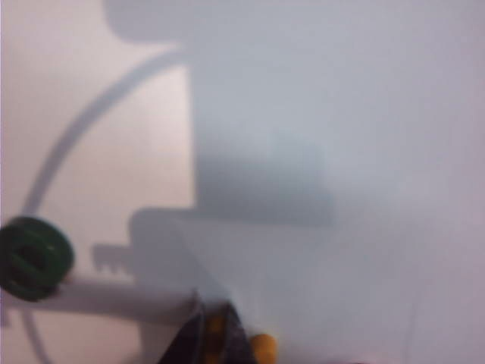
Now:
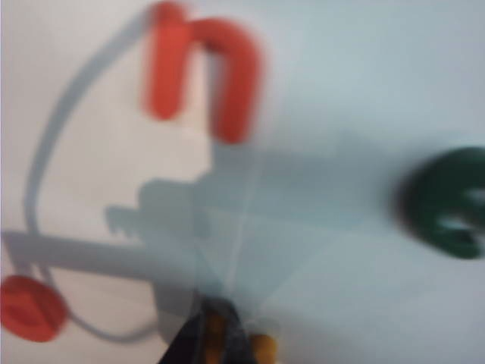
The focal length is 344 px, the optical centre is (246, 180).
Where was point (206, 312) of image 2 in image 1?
on the gripper
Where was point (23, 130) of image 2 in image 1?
out of view
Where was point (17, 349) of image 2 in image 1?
out of view
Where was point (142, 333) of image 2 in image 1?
out of view
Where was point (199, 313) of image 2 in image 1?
on the gripper
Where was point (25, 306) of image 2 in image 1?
out of view
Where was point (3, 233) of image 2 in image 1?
out of view
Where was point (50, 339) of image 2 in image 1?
out of view
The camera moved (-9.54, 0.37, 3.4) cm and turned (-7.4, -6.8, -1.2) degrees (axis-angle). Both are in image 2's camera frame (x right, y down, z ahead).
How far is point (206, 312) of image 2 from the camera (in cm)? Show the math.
Match in image 1: it moves with the camera, so can't triangulate
Depth ~ 9.8 cm
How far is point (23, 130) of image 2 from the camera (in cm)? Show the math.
Match in image 1: out of view, so can't triangulate
Depth ~ 8.4 cm
